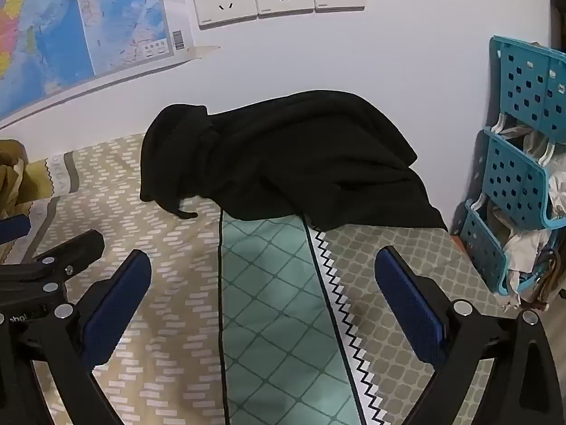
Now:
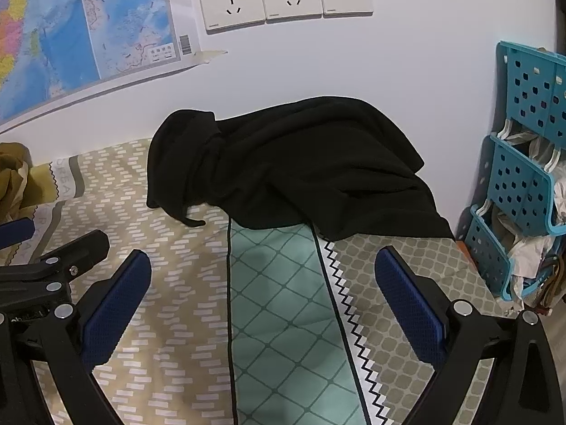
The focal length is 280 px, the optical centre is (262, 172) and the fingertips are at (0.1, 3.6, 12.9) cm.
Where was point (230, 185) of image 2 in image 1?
[223, 178]
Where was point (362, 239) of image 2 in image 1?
[354, 229]
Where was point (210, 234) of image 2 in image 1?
[203, 226]
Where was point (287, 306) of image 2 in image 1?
[278, 296]
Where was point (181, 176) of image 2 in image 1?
[175, 169]
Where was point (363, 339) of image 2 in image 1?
[355, 328]
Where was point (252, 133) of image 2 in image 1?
[245, 127]
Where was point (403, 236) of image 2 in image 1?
[395, 226]
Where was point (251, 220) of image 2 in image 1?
[244, 212]
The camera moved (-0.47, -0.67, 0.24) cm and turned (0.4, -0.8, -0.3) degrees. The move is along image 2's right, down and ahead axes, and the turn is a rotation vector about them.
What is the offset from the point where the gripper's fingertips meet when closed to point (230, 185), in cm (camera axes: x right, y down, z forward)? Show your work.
In image 1: (223, 178)
Lens distortion: small
Corrected for the turn = (223, 178) rotated by (-0.4, 0.8, 0.3) degrees = (227, 180)
Shift in y = 180 - 185 = -5 px, too small to triangulate
Estimated depth ≈ 32.1 cm
Right of the camera = (x - centre x) × depth / focal length = (230 - 262) × 32.1 / 280 = -3.7 cm
Down from the camera = (y - centre y) × depth / focal length = (185 - 172) × 32.1 / 280 = 1.5 cm
From the fingertips = (right, down, depth) - fingertips = (-3.7, 1.5, 32.1) - (0.1, 3.6, 12.9) = (-3.8, -2.1, 19.2) cm
If I closed now, would that point be between the fingertips? no
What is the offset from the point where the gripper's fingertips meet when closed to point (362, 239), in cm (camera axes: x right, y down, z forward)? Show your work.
In image 1: (354, 229)
Lens distortion: small
Corrected for the turn = (354, 229) rotated by (-0.4, 0.8, 0.3) degrees = (358, 232)
Shift in y = 232 - 239 = -7 px, too small to triangulate
Estimated depth ≈ 24.8 cm
Right of the camera ≈ 9.5 cm
Down from the camera ≈ 6.3 cm
From the fingertips = (right, down, depth) - fingertips = (9.5, 6.3, 24.8) - (0.1, 3.6, 12.9) = (9.4, 2.7, 11.9) cm
If I closed now, would that point be between the fingertips? no
